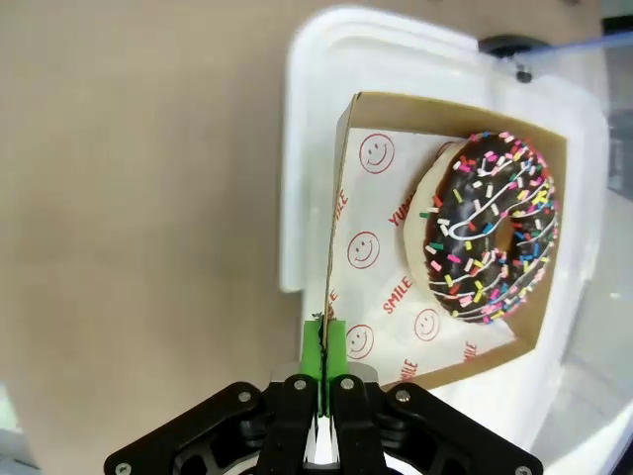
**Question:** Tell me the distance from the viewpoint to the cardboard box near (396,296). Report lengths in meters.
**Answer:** 0.17 m.

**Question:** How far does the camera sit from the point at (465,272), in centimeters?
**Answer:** 16 cm.

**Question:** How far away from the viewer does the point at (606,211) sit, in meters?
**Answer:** 0.27 m.

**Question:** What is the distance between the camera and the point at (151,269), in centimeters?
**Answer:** 22 cm.

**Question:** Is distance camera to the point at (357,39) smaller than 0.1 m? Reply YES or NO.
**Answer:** NO.

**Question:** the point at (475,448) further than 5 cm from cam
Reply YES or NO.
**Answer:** YES.

